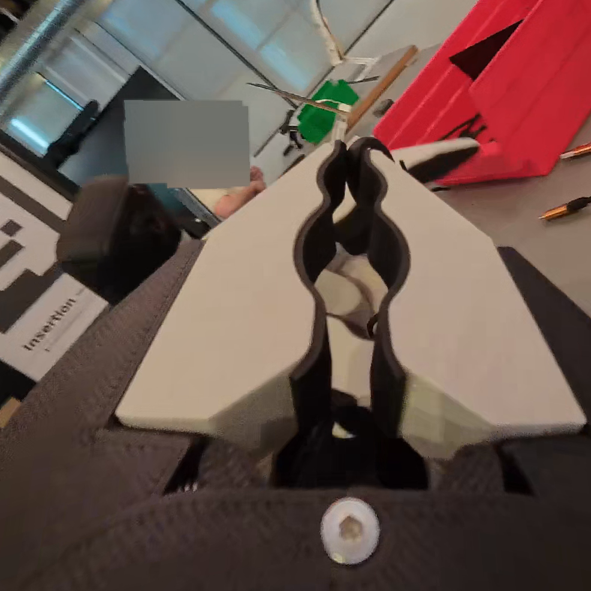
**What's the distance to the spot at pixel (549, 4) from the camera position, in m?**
About 0.325 meters

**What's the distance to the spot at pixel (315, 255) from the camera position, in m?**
About 0.103 meters

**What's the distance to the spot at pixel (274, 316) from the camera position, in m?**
About 0.082 meters

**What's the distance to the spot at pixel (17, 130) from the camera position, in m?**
About 4.931 meters

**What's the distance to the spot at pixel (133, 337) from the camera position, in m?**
About 0.081 meters

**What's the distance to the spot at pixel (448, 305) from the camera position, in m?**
About 0.081 meters

